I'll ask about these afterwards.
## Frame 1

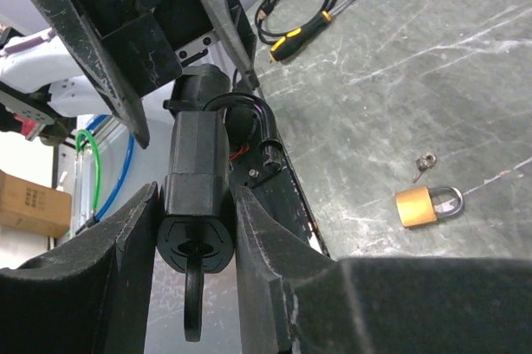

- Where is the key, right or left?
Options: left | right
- right
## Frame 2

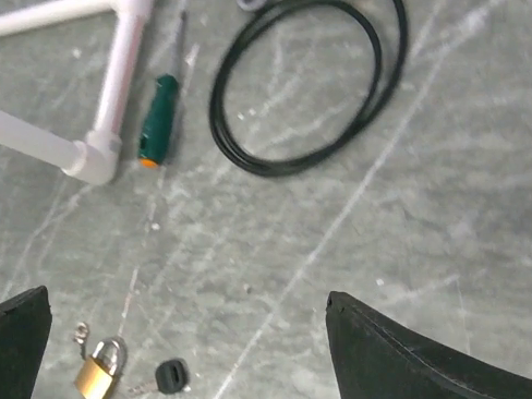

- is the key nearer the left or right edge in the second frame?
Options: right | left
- left
